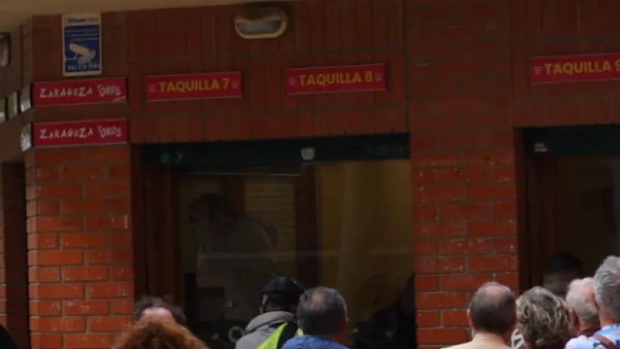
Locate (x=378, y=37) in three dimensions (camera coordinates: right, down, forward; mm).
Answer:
(335, -669, 9733)

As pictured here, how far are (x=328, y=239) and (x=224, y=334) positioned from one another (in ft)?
2.56

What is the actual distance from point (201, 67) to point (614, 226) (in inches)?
86.6

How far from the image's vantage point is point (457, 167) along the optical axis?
9.66m

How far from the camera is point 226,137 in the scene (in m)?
9.90

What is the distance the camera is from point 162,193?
1032cm

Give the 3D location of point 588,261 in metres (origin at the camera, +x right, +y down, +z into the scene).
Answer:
(1.39, 0.43, 9.94)

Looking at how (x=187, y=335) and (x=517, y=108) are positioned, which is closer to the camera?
(x=187, y=335)

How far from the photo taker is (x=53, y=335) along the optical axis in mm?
10012

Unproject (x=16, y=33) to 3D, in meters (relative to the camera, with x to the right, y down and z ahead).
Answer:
(-1.58, -0.76, 10.59)

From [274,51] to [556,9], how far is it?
1.39 meters

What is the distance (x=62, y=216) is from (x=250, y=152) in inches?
40.0

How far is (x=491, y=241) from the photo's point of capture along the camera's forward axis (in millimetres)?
9630

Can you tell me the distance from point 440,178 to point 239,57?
1.17 meters

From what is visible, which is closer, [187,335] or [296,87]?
[187,335]

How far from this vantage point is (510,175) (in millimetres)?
9564

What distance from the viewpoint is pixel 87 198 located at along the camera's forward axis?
9991 mm

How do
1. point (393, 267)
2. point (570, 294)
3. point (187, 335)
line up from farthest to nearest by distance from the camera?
point (393, 267)
point (570, 294)
point (187, 335)

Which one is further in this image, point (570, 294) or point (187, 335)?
point (570, 294)

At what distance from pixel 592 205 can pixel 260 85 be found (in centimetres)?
175

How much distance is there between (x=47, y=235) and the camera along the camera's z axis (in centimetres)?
1000

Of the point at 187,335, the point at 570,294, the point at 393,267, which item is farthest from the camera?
the point at 393,267

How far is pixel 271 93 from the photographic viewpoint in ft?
32.3
